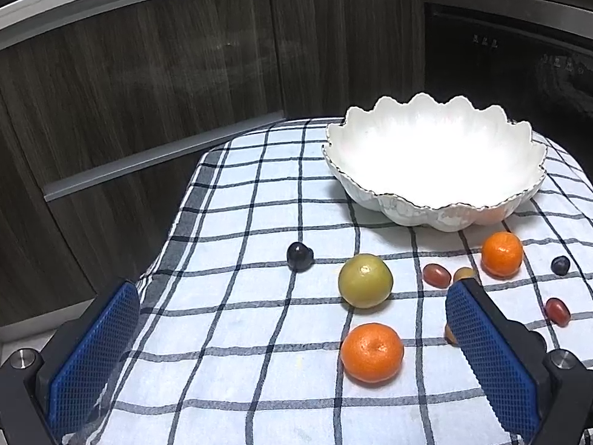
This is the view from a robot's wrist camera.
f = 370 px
the yellow-green round fruit at pixel 365,281 width estimate = 1.8 inches
nearer of the dark berry at pixel 298,253 and the cloth at pixel 231,420 = the cloth
